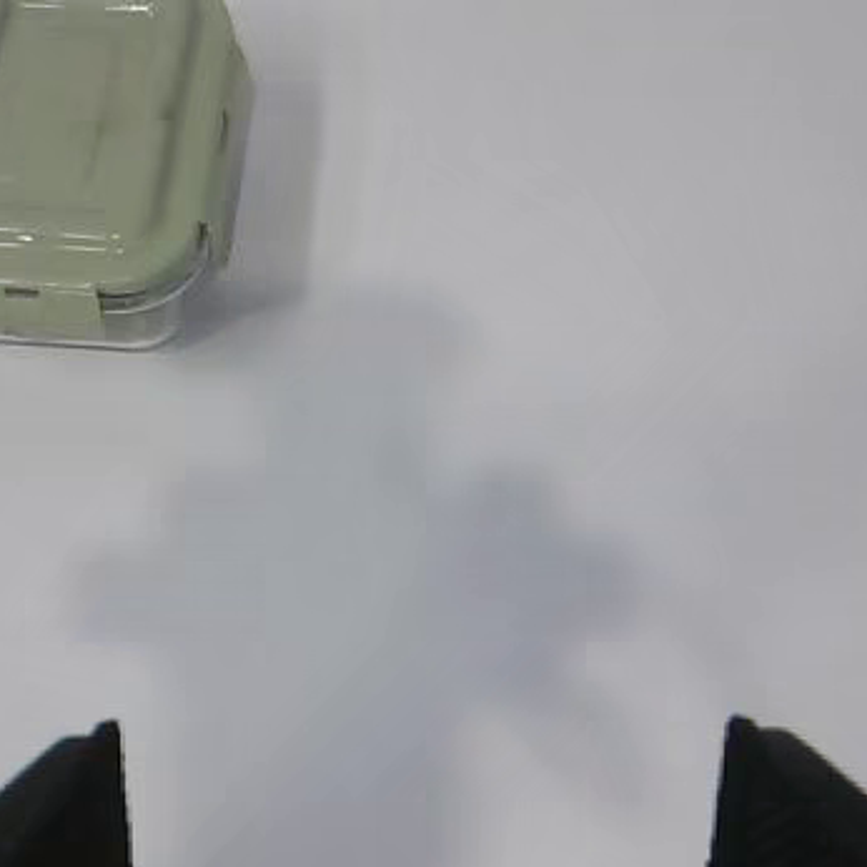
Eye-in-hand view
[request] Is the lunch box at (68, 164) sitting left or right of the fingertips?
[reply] left
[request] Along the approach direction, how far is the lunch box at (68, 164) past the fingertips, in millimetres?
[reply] 308 mm
